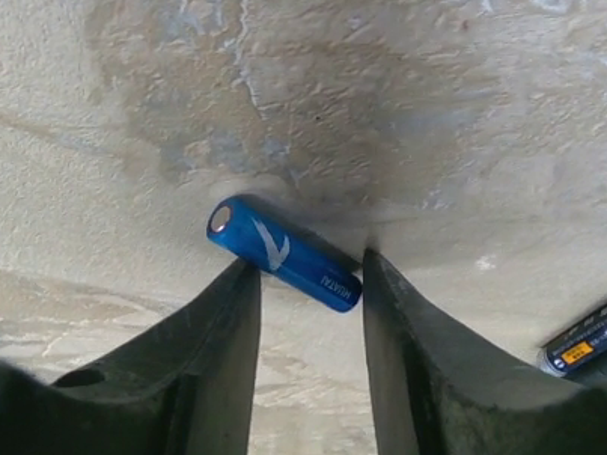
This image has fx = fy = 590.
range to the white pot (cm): white pot not visible
the point at (344, 178) depth estimate (cm): 12.4
camera-to-blue battery distance (cm): 13.4
dark battery position in the image: (604, 332)
